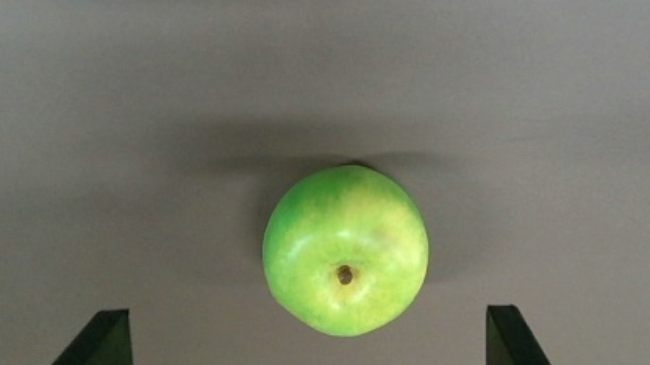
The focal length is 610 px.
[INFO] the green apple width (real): 3.1 inches.
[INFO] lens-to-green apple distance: 10.7 inches.
